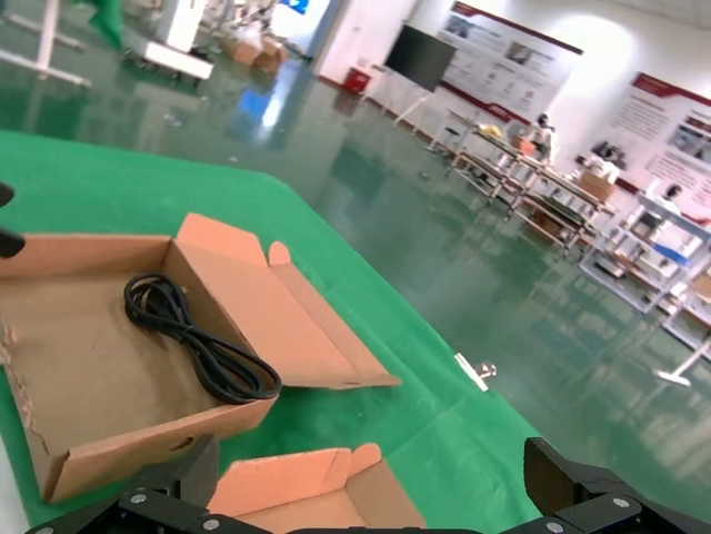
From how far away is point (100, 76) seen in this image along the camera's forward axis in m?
3.177

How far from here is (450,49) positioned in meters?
5.482

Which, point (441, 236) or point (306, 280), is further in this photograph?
point (441, 236)

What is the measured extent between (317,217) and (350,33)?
5.939 m

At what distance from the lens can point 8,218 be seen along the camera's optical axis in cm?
49.0

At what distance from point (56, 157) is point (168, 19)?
3.848 m

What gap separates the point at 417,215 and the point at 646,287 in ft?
8.203

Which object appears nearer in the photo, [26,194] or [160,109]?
[26,194]

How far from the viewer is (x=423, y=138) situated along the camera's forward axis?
580.4 cm

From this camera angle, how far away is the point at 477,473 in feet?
1.634

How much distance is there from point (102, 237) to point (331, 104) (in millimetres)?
5419

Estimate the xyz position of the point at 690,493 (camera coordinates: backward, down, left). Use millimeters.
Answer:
(-1910, 993, -1475)

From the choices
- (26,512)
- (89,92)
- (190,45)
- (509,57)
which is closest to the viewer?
(26,512)

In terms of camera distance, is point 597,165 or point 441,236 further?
point 597,165

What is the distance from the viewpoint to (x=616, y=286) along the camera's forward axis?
4.060m

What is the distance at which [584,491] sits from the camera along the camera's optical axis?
0.110m

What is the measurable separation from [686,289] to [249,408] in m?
4.588

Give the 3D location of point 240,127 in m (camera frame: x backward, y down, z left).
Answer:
(-3.473, -1.134, 0.939)

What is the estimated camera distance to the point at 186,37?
3821 mm

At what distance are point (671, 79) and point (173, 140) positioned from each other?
4629 mm

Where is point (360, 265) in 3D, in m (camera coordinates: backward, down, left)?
(-0.804, -0.007, -0.005)

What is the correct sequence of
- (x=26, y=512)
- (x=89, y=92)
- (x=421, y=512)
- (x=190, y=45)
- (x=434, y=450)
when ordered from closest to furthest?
(x=26, y=512)
(x=421, y=512)
(x=434, y=450)
(x=89, y=92)
(x=190, y=45)

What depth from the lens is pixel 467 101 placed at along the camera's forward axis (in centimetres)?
546.5
